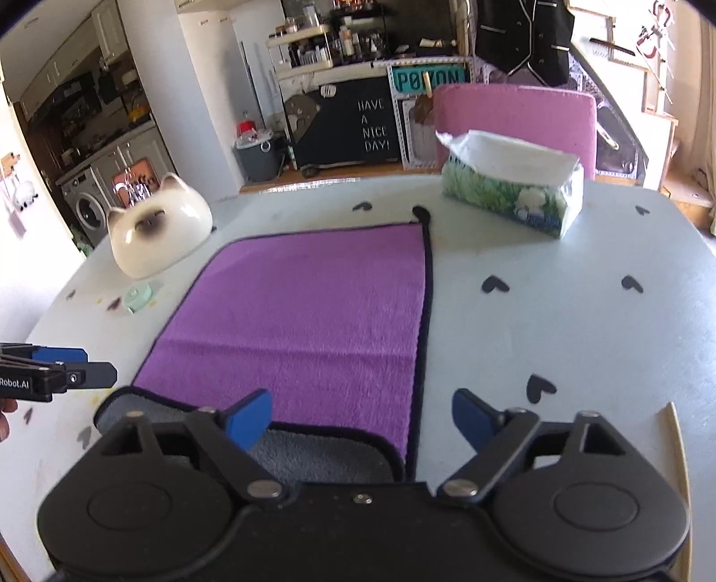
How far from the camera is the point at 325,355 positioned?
0.275m

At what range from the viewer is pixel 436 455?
0.668ft

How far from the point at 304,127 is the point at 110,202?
1822 millimetres

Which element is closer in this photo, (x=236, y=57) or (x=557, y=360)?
(x=557, y=360)

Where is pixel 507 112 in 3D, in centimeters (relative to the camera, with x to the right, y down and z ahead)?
(58.9, -82.3, 111.7)

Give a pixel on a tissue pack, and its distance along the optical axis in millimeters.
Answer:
(515, 193), 333 millimeters

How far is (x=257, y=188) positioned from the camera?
6.177 feet

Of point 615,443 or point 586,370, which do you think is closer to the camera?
point 615,443

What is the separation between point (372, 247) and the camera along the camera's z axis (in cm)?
36.7

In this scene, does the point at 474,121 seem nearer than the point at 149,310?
No

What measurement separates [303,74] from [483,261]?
1.655 m

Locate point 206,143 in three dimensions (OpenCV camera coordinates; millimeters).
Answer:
(-958, -1004, 1663)

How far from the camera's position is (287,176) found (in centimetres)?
188.5

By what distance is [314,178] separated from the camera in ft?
5.851

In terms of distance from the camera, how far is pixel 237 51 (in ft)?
5.140

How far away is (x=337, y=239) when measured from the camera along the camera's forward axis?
0.392m

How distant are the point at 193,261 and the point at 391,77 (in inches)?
54.83

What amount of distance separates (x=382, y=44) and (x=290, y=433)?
1.776m
